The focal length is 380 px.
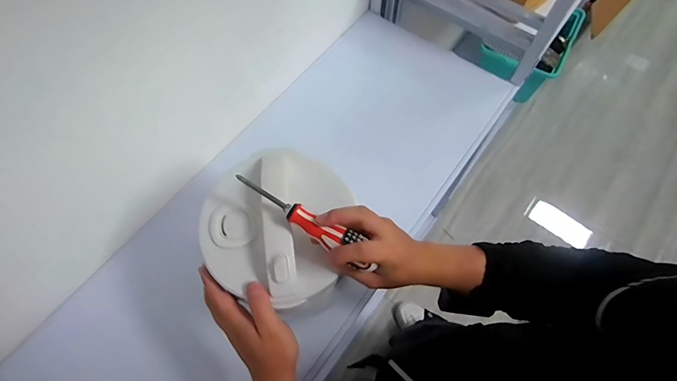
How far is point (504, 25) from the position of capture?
778 millimetres

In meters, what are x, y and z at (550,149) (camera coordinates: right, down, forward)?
(1.115, -0.215, 1.980)

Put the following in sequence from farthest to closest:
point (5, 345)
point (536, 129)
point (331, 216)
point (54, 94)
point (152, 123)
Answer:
point (536, 129)
point (152, 123)
point (54, 94)
point (5, 345)
point (331, 216)

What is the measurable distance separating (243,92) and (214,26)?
0.155 metres

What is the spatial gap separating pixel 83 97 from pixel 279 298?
1.975ft

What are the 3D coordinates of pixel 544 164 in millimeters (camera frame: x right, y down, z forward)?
(1111, -139, 2027)

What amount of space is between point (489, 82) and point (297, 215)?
0.627m

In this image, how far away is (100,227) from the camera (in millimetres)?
753

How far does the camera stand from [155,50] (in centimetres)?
78.5

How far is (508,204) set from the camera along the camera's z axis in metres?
1.843

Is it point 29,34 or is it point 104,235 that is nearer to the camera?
point 29,34

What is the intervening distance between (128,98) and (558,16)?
35.03 inches

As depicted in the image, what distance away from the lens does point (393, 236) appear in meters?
0.418

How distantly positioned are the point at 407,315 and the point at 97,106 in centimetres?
121.8

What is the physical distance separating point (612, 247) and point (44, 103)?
2.529 m

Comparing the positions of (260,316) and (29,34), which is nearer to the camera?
(260,316)

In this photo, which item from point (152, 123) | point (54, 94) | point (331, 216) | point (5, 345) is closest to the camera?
point (331, 216)

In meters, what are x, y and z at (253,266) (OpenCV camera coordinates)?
(-0.102, 0.090, 0.448)

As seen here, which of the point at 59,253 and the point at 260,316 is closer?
the point at 260,316

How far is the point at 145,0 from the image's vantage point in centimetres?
73.5

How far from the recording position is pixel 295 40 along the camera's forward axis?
34.10 inches

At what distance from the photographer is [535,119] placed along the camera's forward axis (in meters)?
1.932

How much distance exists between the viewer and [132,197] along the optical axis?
801mm
